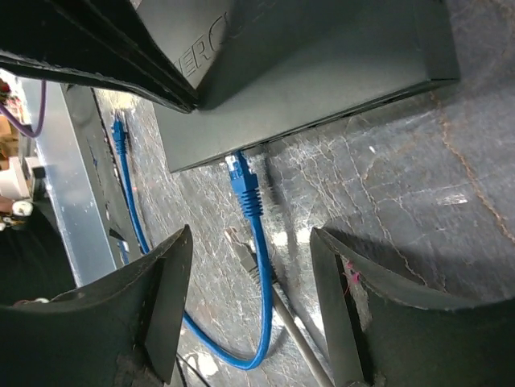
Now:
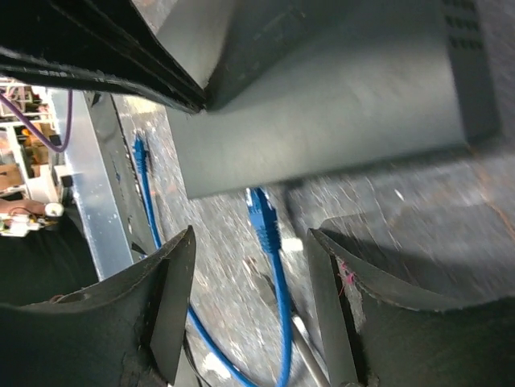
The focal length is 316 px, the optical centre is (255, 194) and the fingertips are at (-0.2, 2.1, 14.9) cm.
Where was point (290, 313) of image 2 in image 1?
[271, 280]
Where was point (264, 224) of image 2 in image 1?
[245, 188]
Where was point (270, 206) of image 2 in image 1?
[251, 172]
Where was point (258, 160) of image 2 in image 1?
[240, 121]
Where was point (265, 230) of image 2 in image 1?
[246, 194]
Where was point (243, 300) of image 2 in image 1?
[223, 273]
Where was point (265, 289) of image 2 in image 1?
[246, 258]
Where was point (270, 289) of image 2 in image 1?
[251, 256]
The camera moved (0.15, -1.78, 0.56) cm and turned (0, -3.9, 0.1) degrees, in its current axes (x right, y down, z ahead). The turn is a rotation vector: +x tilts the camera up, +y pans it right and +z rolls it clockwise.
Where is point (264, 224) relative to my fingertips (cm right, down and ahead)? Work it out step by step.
Same point in image 1: (245, 188)
Lens distortion: small
With the camera's turn undone = (245, 188) rotated by (0, 3.9, -0.1) degrees = (267, 188)
Shift in y = 188 - 224 = -36 px
Pixels from centre = 188 - 194 = -6 px
Depth = (focal length * move down - pixels from centre * move ahead) / shift = (316 * (-1.78) - (-6) * 0.56) / (-36) = (-562.48 - (-3.36)) / (-36) = -559.12 / (-36) = 15.5 cm
Right of the camera = (x - centre x) * depth / focal length = (264 - 255) * 15.5 / 316 = 0.4 cm
Down from the camera = (y - centre y) * depth / focal length = (224 - 194) * 15.5 / 316 = 1.5 cm
From the fingertips = (right, down, depth) - fingertips = (0.4, 1.5, 15.5) - (-0.2, 2.1, 14.9) = (0.6, -0.6, 0.6) cm
Would the fingertips close on that exact spot? maybe
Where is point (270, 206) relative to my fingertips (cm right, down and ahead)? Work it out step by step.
Same point in image 1: (251, 172)
Lens distortion: small
With the camera's turn undone = (251, 172) rotated by (0, 3.9, -0.1) degrees = (272, 172)
Shift in y = 172 - 206 = -34 px
Pixels from centre = 172 - 194 = -22 px
Depth = (focal length * move down - pixels from centre * move ahead) / shift = (316 * (-1.78) - (-22) * 0.56) / (-34) = (-562.48 - (-12.32)) / (-34) = -550.16 / (-34) = 16.2 cm
Right of the camera = (x - centre x) * depth / focal length = (270 - 255) * 16.2 / 316 = 0.8 cm
Down from the camera = (y - centre y) * depth / focal length = (206 - 194) * 16.2 / 316 = 0.6 cm
From the fingertips = (right, down, depth) - fingertips = (0.8, 0.6, 16.2) - (-0.2, 2.1, 14.9) = (1.0, -1.5, 1.3) cm
Would the fingertips close on that exact spot? no
